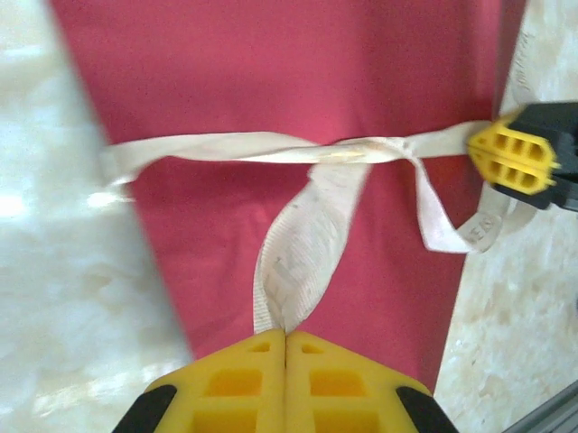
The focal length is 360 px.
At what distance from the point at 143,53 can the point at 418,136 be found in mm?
181

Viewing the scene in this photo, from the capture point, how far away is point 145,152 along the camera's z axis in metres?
0.18

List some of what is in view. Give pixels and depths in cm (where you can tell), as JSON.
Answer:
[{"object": "cream ribbon", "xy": [298, 238]}, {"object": "red paper cone", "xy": [298, 90], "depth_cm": 22.2}]

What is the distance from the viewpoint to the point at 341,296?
0.756 ft

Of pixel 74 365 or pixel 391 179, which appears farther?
pixel 391 179

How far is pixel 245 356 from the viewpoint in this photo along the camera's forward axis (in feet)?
0.25

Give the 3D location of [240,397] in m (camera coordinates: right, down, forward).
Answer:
(-0.007, 0.031, 0.061)

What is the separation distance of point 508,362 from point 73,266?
0.46 metres

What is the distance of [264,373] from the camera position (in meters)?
0.07

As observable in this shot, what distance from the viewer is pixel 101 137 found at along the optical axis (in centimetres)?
17.1

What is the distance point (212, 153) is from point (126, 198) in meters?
0.05

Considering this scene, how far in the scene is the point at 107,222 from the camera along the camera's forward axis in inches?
6.98

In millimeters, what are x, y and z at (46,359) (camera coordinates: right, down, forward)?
(-115, 68, 171)

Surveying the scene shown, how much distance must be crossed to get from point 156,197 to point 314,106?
0.11m

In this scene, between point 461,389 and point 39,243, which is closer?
point 39,243

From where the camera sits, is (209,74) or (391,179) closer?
(209,74)

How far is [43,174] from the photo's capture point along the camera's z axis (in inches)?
6.33

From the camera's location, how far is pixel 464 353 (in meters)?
0.36
